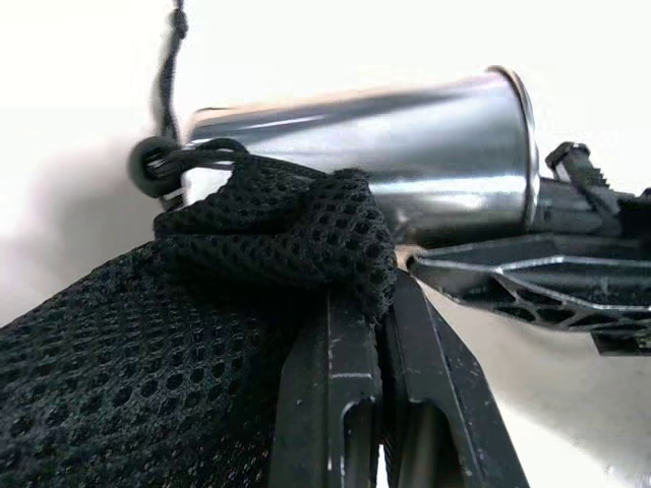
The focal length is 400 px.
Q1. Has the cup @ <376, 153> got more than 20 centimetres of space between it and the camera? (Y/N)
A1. N.

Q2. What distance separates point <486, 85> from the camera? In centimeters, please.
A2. 10.1

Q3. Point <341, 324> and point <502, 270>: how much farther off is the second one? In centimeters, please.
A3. 2.0

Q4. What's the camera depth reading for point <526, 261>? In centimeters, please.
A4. 9.2

